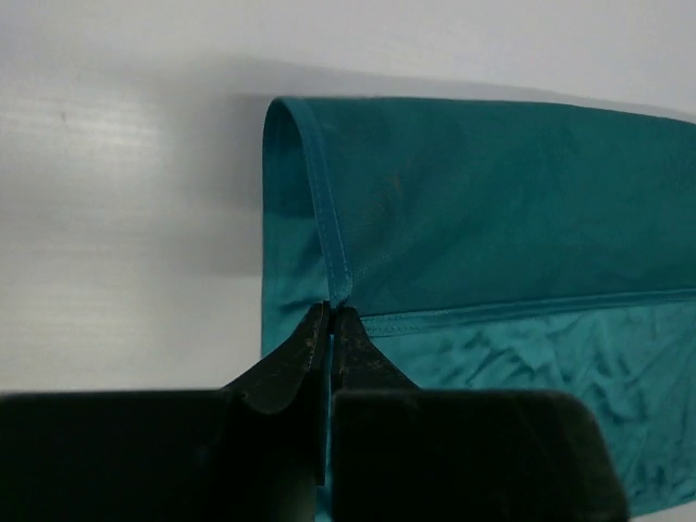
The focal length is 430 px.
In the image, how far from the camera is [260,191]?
20.9 cm

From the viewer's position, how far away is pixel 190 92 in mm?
186

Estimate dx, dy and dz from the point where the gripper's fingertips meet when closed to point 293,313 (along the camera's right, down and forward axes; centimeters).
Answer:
(-2.5, 0.9, 8.0)

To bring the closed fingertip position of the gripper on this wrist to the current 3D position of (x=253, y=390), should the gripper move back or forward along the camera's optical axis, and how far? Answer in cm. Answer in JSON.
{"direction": "back", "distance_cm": 7.4}

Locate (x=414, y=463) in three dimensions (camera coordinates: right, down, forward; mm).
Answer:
(5, 14, 30)

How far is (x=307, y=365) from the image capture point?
0.295 feet

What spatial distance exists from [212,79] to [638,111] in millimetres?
261

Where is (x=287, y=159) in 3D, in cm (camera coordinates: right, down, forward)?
(-3.0, -5.1, 20.2)

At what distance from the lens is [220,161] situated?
199mm

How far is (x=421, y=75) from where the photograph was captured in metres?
0.217

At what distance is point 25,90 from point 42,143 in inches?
0.78

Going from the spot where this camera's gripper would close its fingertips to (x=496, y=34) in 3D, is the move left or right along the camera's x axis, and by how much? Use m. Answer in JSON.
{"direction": "right", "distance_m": 0.083}

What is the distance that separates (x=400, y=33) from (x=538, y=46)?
84mm

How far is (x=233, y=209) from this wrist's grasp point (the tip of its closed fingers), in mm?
89

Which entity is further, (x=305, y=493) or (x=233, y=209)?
(x=233, y=209)

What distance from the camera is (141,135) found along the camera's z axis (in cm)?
18.5

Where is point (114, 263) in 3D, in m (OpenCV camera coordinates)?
(-0.110, -0.002, 0.197)

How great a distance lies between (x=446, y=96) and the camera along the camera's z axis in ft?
0.741

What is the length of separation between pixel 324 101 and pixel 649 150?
0.742 feet

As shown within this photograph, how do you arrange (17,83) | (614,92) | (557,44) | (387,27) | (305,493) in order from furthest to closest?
1. (614,92)
2. (557,44)
3. (387,27)
4. (17,83)
5. (305,493)

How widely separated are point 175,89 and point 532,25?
188 mm

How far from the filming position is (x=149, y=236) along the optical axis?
0.198 metres

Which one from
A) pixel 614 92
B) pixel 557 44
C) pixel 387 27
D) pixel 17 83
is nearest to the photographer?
pixel 17 83

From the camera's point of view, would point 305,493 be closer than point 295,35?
Yes

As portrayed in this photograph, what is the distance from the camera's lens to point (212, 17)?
0.180 metres

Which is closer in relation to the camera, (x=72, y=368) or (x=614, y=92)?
(x=72, y=368)

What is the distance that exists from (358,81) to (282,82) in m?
0.038
